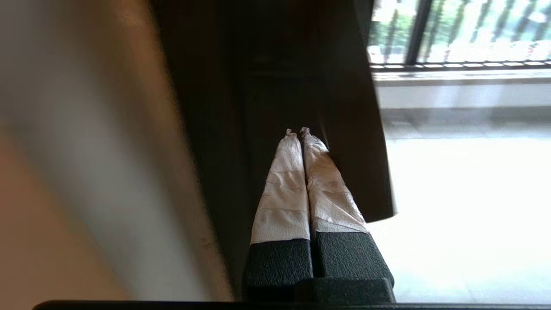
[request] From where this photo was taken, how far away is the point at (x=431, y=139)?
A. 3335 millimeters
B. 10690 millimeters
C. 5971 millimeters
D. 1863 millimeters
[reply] D
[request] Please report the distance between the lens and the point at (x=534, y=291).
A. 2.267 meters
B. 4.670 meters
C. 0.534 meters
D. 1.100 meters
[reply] D
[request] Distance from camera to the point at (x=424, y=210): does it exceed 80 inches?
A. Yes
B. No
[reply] B
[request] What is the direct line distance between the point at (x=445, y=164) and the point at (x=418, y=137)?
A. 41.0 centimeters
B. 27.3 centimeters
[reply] B
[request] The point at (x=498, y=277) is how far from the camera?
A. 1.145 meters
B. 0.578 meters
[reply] A
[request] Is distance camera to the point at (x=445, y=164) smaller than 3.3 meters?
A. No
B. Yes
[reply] B
